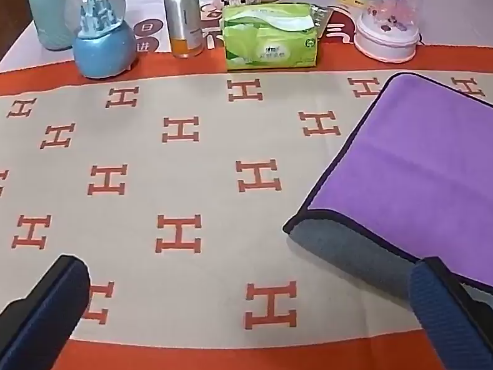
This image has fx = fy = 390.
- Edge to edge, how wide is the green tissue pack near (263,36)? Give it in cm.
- Roughly 13.3 cm.
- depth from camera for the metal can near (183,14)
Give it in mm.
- Roughly 536 mm.
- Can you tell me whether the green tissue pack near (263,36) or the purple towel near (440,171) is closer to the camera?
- The purple towel.
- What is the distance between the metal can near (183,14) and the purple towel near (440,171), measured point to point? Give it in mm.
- Roughly 410 mm.
